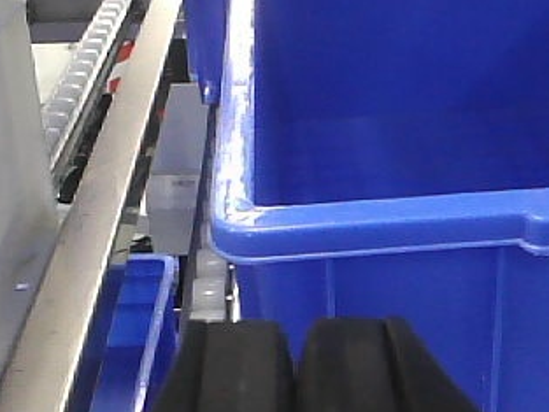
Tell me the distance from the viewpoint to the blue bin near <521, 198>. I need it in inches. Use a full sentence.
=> Seen from the camera, the blue bin near <521, 198> lies at a depth of 12.5 inches.
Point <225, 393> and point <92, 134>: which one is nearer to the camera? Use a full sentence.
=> Out of point <225, 393> and point <92, 134>, closest to the camera is point <225, 393>.
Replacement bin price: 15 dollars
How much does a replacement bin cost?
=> 15 dollars
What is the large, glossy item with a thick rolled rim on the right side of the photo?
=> It is a large plastic bin.
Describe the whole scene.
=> A big blue plastic bin fills the right side of the view, with a smaller blue container lower down to its left. Metal rails and a row of rollers run along the left, like part of a conveyor. Two dark gripper fingers show at the bottom edge.
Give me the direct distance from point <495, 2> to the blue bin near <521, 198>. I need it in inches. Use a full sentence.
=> A straight line from point <495, 2> to the blue bin near <521, 198> would be 17.6 inches long.
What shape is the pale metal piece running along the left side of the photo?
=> It is a long, straight, narrow bar.
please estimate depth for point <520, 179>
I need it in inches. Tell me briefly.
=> The photo places point <520, 179> at a depth of 26.0 inches.
